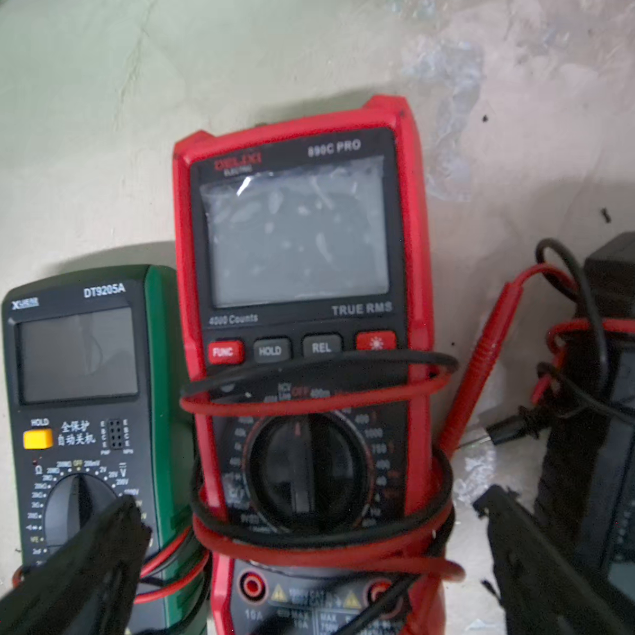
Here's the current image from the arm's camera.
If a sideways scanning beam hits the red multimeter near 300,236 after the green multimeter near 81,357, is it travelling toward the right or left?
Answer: Right.
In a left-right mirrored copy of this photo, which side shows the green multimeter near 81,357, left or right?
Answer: Right.
